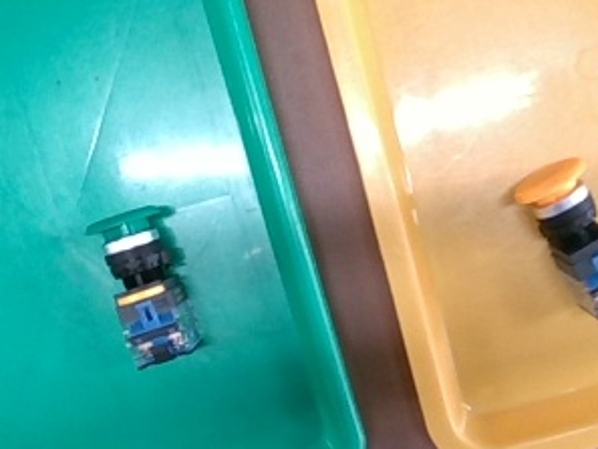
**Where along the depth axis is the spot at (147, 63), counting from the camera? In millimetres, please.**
419 mm

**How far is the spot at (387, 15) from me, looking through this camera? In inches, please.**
16.1 in

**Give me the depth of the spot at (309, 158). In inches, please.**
16.5 in

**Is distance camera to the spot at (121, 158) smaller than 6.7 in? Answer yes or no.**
no

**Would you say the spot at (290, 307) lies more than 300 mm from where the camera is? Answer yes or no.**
yes

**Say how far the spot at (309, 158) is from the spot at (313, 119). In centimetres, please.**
2.0 cm

